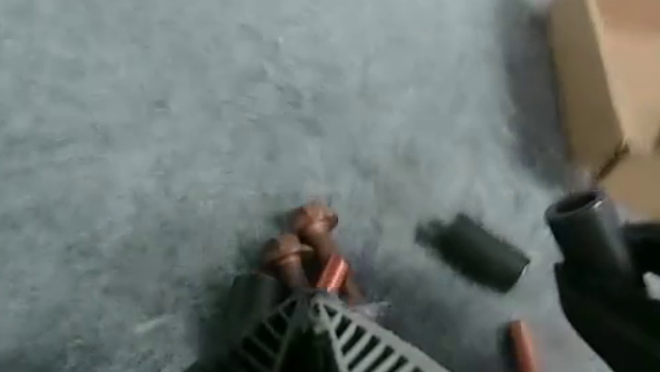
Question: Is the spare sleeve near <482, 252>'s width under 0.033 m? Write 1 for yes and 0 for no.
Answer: 1

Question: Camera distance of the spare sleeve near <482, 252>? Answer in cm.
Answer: Depth: 22.9 cm.

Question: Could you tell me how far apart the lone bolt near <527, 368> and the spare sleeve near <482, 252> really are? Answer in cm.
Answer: Roughly 4.4 cm.

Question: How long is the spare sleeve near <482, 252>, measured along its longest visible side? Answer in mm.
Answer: Maybe 38 mm.

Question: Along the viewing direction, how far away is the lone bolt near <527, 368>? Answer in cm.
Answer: I'd estimate 21.3 cm.

